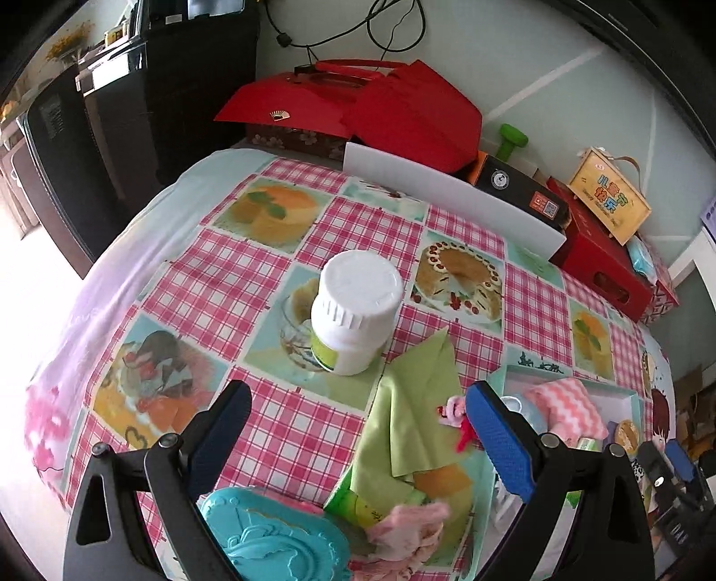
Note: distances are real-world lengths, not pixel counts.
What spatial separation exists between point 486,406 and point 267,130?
2.157 ft

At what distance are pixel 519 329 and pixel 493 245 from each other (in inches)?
5.00

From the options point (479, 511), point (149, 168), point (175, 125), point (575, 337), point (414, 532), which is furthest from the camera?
point (149, 168)

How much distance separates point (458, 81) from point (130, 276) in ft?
2.345

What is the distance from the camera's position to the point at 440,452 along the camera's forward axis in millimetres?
202

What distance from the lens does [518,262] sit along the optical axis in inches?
13.19

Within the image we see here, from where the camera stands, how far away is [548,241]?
37.3cm

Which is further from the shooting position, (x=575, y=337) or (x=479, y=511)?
(x=575, y=337)

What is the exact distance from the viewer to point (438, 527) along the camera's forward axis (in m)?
0.134

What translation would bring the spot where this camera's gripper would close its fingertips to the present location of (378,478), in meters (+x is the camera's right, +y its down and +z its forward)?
(0.016, 0.086, 0.036)

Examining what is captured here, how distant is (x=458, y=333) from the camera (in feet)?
0.876

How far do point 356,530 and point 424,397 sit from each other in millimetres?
126

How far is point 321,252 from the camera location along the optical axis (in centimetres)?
29.0

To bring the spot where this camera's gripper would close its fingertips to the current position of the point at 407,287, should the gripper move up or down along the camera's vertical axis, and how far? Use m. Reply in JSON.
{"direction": "up", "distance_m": 0.056}

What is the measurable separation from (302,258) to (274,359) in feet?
0.371

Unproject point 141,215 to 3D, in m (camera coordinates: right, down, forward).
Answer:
(-0.296, -0.127, 0.277)

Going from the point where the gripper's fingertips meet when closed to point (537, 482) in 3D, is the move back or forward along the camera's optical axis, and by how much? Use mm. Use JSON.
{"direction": "back", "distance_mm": 79}

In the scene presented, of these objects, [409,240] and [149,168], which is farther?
[149,168]

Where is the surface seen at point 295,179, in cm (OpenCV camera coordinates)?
(-8.5, -17.9, 34.7)

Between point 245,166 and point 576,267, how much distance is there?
61.3cm

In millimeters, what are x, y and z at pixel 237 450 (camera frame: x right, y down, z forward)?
(-94, 113, 182)

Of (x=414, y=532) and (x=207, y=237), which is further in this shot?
(x=207, y=237)

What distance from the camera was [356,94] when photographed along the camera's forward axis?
408mm

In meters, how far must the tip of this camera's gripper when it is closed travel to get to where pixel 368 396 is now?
0.101

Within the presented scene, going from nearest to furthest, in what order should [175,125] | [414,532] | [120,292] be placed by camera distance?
[414,532]
[120,292]
[175,125]

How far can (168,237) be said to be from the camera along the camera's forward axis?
0.265 metres

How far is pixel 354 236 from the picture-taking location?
0.310m
